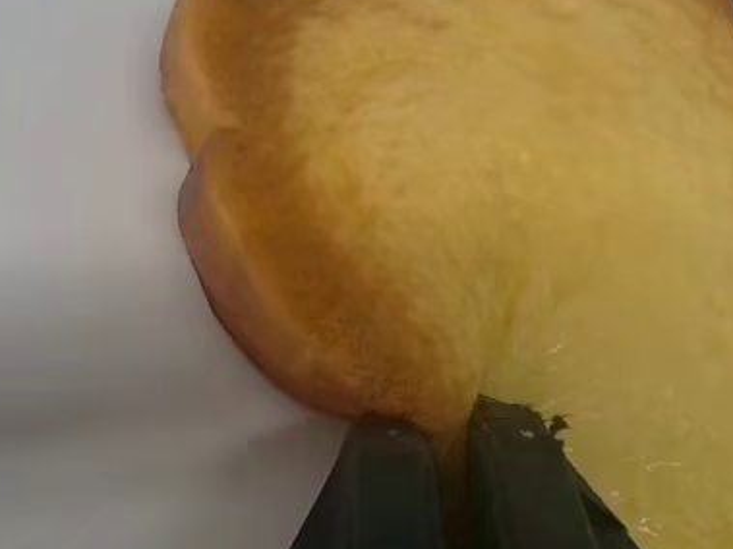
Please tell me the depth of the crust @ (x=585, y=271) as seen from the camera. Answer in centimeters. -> 10.5
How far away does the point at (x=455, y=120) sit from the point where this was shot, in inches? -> 4.2
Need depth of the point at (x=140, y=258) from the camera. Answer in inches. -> 4.1
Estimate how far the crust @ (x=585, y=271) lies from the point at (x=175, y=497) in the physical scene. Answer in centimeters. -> 6.2
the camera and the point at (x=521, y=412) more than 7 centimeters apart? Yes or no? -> Yes.
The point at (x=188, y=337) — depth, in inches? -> 4.0
